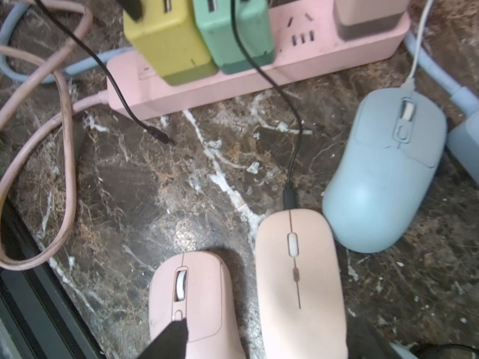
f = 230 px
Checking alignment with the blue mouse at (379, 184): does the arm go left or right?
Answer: From what I can see, right.
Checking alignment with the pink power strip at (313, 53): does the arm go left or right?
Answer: From what I can see, right.
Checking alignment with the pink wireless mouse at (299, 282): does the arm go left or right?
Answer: From what I can see, right.
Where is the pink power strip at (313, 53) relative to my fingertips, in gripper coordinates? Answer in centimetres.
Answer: You'd move 3 centimetres right, 10 centimetres up and 13 centimetres forward.
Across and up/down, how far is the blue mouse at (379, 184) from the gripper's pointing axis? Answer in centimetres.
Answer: To line the gripper up with the blue mouse at (379, 184) in its own frame, it should move 7 centimetres right and 3 centimetres up.
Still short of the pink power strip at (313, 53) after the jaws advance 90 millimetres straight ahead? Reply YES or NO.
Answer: YES
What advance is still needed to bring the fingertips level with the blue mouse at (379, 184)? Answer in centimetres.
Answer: 7 centimetres more.
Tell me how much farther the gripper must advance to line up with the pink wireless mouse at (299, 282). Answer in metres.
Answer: 0.05 metres ahead.
